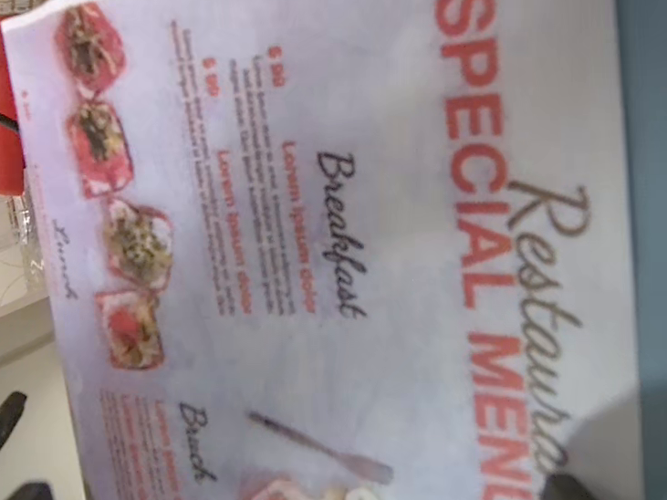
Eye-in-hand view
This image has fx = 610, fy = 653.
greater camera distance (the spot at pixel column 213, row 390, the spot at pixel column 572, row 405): The spot at pixel column 213, row 390.
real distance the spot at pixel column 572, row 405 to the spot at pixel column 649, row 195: 32 millimeters.
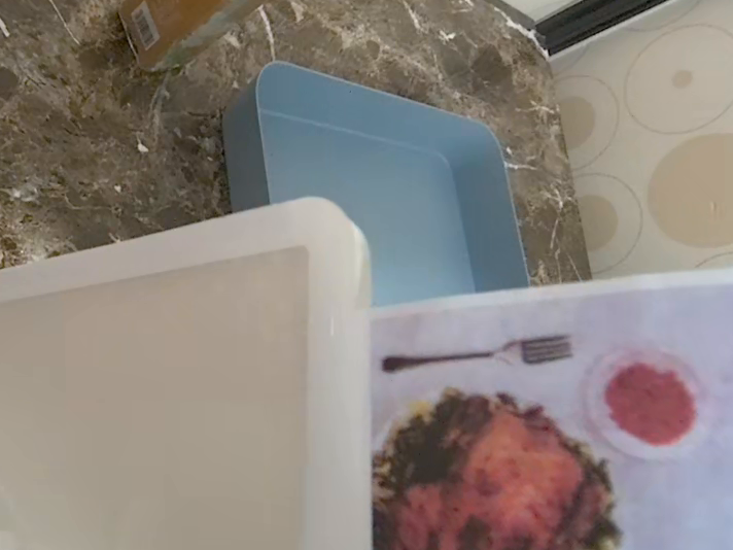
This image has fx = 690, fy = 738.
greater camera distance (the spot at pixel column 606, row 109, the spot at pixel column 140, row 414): The spot at pixel column 606, row 109.
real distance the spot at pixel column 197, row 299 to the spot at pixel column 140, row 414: 29 millimeters.
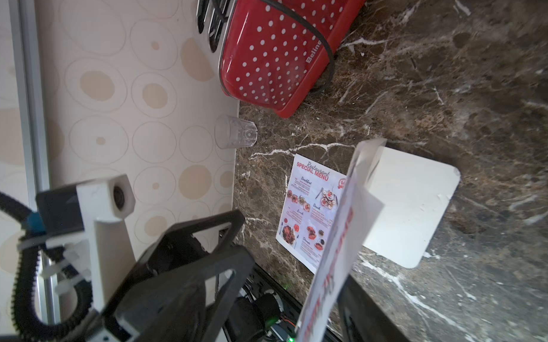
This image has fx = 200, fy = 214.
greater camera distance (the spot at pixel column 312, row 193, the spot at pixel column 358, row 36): The spot at pixel column 312, row 193.
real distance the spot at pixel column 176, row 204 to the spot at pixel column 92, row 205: 497 millimeters.
